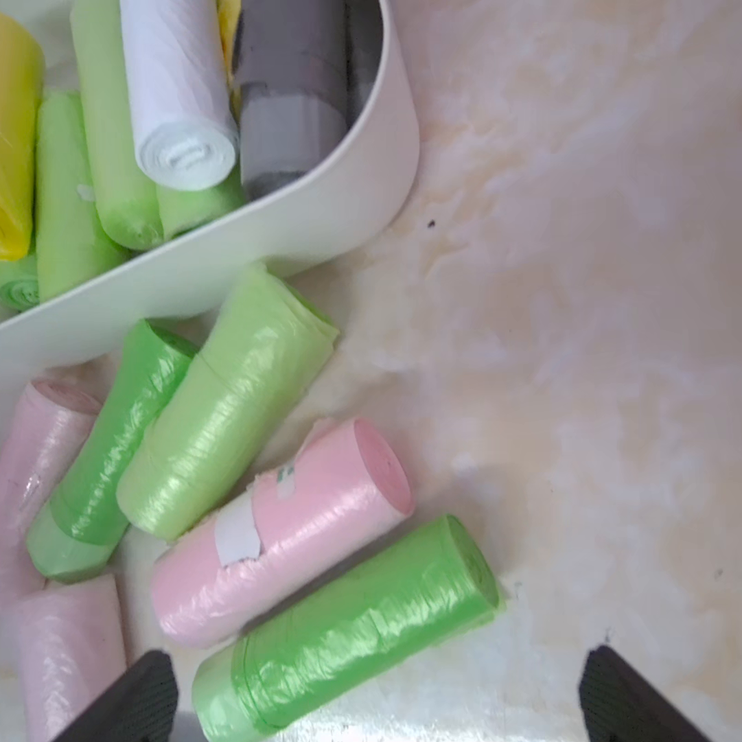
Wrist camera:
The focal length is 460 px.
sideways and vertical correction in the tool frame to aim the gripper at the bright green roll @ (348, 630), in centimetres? The gripper should go 1.0 centimetres left and 7.7 centimetres down.
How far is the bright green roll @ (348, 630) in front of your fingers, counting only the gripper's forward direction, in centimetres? 7.5 centimetres or so.
